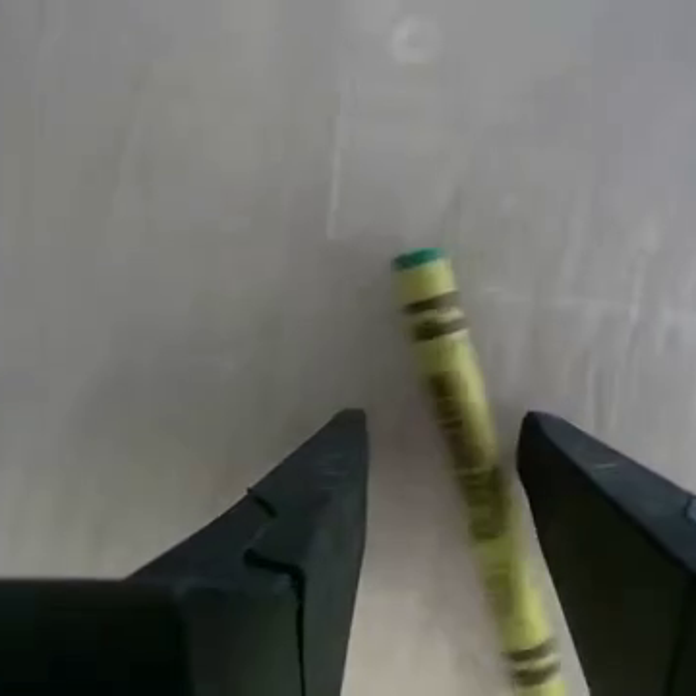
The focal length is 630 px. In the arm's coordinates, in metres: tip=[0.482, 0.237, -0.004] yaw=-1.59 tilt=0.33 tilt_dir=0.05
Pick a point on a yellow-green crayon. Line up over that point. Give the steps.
Yellow-green crayon: at (455, 414)
Where the gripper would land: (463, 452)
Gap right in the picture: about -0.002 m
Gap up in the picture: about 0.009 m
Picture right, in the arm's axes = (cos(yaw), sin(yaw)) = (cos(-1.59), sin(-1.59)) = (-0.019, -1.000)
Picture up, in the arm's axes = (-sin(yaw), cos(yaw)) = (1.000, -0.019)
Move = gap right * picture right + gap up * picture up = -0.002 * (-0.019, -1.000) + 0.009 * (1.000, -0.019) = (0.009, 0.002) m
Target = tip + move = (0.482, 0.237) + (0.009, 0.002) = (0.491, 0.239) m
Distance to move = sqrt(0.009^2 + 0.002^2) = 0.009 m
Already lined up (within 0.02 m)? 0.009 < 0.02, so yes
